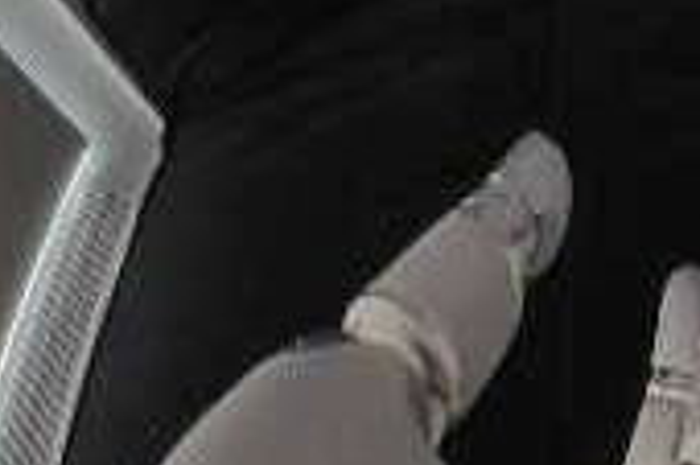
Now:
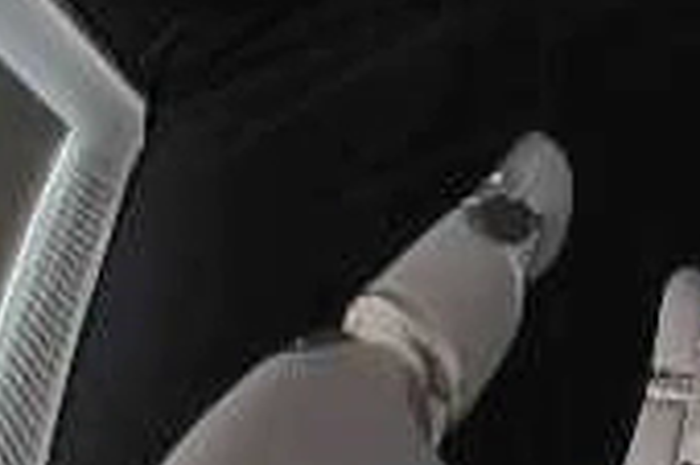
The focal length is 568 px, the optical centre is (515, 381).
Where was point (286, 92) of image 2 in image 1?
[303, 113]
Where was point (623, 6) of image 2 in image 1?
[637, 38]
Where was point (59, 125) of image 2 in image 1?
[78, 138]
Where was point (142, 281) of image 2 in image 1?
[157, 295]
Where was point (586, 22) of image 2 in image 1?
[600, 53]
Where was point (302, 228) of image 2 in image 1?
[318, 248]
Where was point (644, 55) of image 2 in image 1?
[657, 87]
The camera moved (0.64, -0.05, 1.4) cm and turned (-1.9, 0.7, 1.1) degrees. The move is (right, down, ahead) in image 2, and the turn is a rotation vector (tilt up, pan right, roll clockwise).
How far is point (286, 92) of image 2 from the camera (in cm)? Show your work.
In image 1: (303, 113)
Lens distortion: too large to triangulate
Depth by eye ≈ 104.2 cm
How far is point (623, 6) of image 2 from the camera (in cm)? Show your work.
In image 1: (637, 38)
Lens distortion: too large to triangulate
Depth by eye ≈ 74.8 cm
